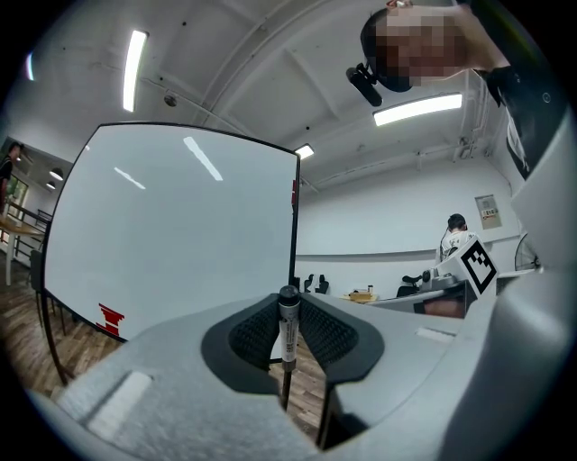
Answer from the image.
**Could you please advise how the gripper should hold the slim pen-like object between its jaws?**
Gently but firmly, keeping it upright.

**farther from camera: the spot at pixel [339, 153] than the point @ [287, 327]?**
yes

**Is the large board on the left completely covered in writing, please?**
No, it's mostly blank.

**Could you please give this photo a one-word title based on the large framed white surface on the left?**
Whiteboard

